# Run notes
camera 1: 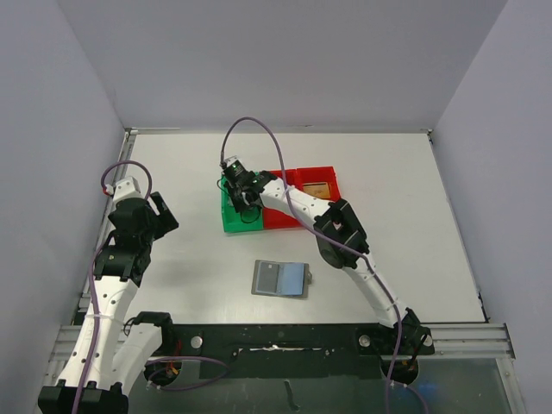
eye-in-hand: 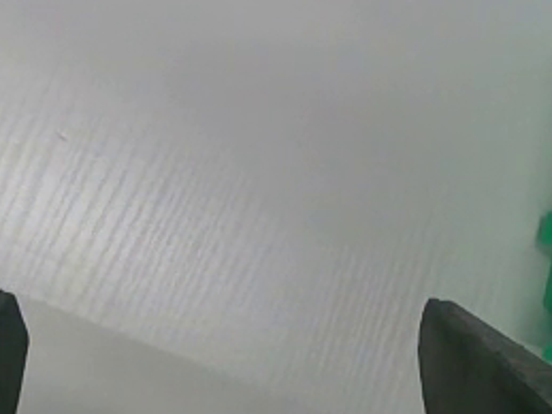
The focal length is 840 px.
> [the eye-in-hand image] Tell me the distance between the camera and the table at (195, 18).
around 338 millimeters
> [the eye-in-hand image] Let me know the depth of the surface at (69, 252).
around 314 millimeters
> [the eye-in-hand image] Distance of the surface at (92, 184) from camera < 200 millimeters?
nope
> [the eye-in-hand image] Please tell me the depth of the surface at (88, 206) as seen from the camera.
around 318 millimeters
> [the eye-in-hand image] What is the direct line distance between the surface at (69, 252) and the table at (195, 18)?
around 107 millimeters
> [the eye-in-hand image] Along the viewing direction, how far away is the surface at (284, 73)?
around 344 millimeters
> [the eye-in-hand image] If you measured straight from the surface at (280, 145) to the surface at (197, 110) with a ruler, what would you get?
around 37 millimeters
